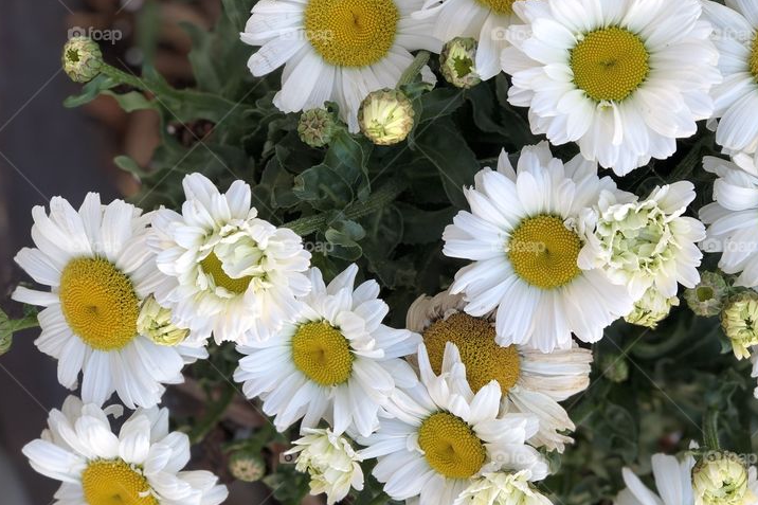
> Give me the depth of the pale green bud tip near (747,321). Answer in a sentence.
The pale green bud tip near (747,321) has a depth from the camera of 39.1 cm.
